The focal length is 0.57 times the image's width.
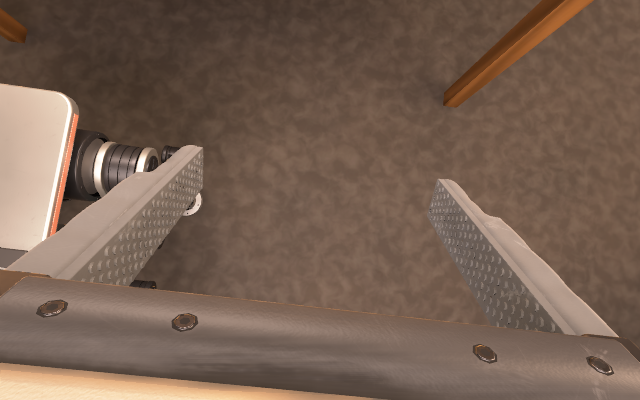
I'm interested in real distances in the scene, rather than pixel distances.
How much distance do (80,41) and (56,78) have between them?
14.6 centimetres

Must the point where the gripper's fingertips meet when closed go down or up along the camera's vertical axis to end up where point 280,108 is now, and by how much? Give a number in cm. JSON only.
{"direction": "up", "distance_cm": 30.0}

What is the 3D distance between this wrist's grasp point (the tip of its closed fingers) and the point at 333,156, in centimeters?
105.6

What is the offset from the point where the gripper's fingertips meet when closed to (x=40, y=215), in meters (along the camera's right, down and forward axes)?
(-0.414, 0.033, 0.341)

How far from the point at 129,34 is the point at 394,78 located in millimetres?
910

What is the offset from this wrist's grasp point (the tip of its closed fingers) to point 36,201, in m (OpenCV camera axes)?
(-0.421, 0.012, 0.342)

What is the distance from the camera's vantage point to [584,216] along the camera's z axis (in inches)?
51.27

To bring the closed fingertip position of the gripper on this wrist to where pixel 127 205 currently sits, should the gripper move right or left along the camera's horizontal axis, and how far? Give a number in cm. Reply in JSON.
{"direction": "left", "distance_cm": 6.6}

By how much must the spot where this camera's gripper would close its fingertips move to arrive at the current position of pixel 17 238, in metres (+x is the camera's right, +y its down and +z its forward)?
(-0.443, 0.066, 0.335)

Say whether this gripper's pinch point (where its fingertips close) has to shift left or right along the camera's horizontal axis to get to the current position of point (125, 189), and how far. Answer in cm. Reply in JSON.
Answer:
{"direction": "left", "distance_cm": 7.3}

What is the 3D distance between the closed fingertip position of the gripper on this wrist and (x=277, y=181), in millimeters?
1034

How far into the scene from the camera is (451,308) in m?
1.234

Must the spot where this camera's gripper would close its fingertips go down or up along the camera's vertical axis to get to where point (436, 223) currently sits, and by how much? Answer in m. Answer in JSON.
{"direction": "down", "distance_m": 0.022}

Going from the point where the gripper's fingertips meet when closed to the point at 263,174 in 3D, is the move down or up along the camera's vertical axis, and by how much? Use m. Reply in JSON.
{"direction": "up", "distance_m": 0.075}

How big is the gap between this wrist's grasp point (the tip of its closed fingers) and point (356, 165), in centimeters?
106.2

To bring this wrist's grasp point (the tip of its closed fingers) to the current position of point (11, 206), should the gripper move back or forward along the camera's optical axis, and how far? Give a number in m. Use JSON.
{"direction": "forward", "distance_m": 0.339}

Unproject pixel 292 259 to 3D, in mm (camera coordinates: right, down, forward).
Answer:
(-90, 194, 1209)

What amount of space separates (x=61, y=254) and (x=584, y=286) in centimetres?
155.9

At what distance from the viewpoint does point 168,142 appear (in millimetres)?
1216

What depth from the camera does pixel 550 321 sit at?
0.106 m
